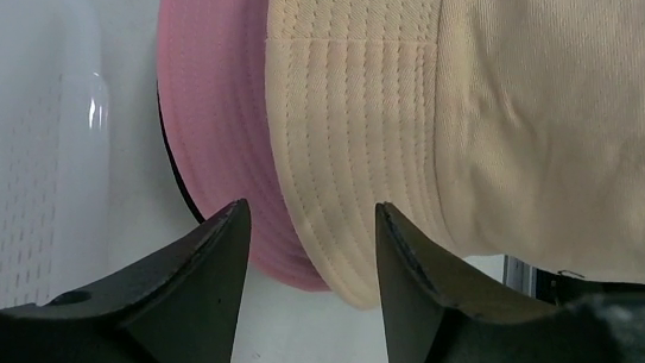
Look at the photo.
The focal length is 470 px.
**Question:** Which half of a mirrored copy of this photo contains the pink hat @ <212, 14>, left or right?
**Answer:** right

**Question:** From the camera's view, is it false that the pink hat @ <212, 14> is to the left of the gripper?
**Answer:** no

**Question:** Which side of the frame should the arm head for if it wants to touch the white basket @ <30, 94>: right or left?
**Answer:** left

